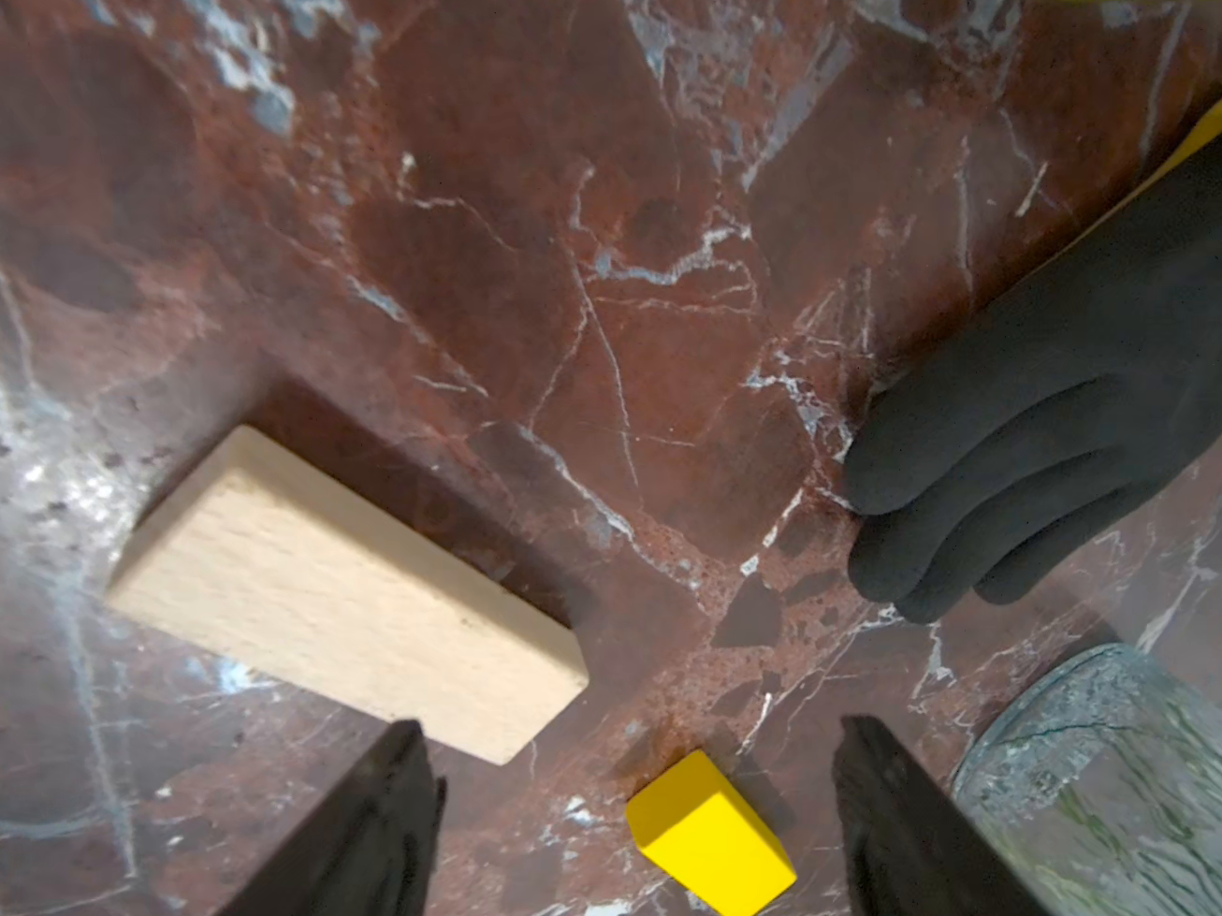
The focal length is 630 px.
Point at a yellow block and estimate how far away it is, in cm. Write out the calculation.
Pixel: (704, 836)
Opposite edges: (672, 875), (751, 808)
Apparent size = sqrt((751 - 672)**2 + (875 - 808)**2) = 104 px
Physical size ~ 3.2 cm
Depth = focal length * physical size / apparent size = 630 * 3.2 / 104 = 19.4 cm
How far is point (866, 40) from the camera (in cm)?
11.9
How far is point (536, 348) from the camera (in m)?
0.121
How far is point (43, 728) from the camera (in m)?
0.116
